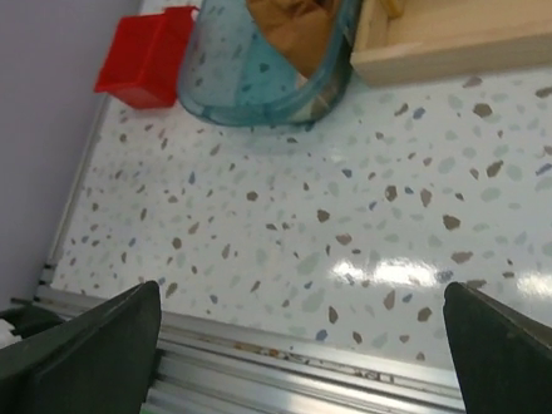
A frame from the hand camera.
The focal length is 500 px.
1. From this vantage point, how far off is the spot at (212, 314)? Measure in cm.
I'd say 62.7 centimetres.
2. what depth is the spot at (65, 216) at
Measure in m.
Roughly 0.894 metres from the viewpoint.
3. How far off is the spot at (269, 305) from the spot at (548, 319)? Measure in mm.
Just about 301 millimetres.
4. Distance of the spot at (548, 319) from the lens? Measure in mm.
Estimated at 414 millimetres.
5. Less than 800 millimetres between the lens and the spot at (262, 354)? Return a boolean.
true
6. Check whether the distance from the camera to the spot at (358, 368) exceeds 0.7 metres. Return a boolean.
false
